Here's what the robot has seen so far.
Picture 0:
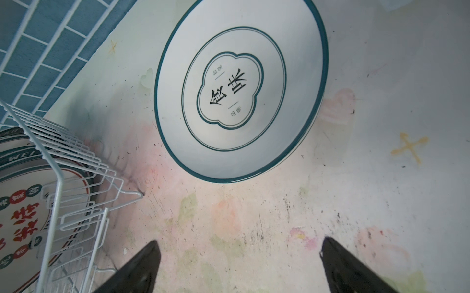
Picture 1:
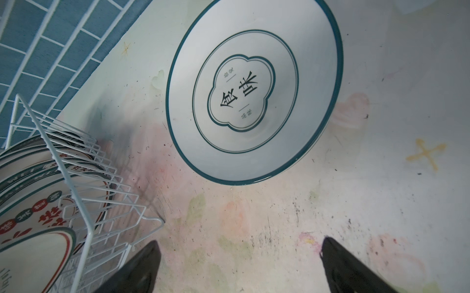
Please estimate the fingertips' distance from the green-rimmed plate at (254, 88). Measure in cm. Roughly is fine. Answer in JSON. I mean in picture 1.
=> {"result_cm": 14}
